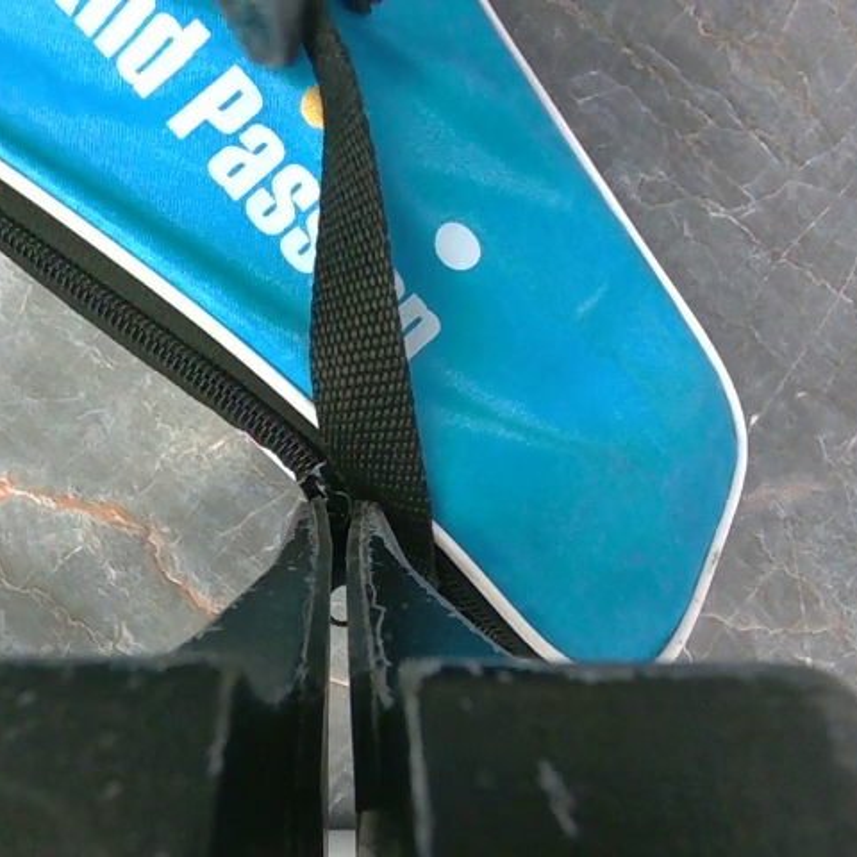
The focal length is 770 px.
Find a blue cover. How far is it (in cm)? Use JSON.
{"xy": [100, 97], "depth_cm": 14.7}
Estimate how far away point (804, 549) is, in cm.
25.5
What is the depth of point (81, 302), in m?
0.149
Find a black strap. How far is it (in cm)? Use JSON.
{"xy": [363, 384], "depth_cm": 14.0}
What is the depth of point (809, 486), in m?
0.251
